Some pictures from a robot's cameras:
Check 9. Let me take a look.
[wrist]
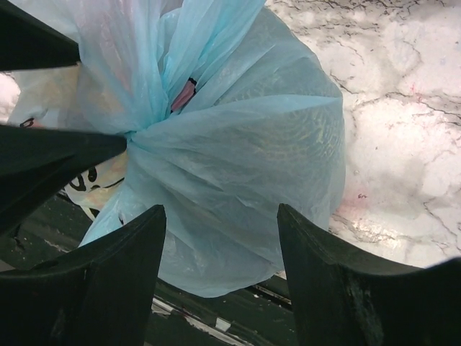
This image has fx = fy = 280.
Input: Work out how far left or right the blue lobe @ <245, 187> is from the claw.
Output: right by 0.013 meters
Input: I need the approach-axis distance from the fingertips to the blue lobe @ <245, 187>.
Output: 0.012 meters
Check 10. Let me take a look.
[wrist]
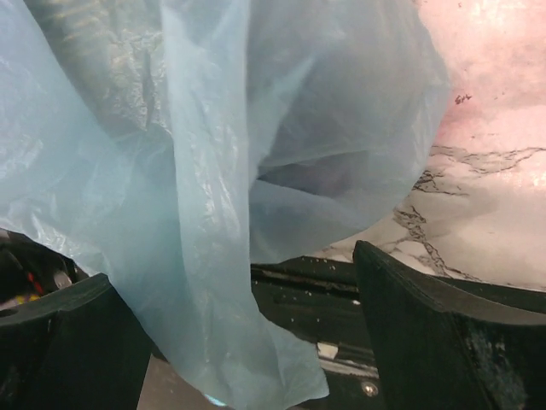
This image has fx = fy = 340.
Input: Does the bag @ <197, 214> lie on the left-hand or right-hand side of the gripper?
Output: left
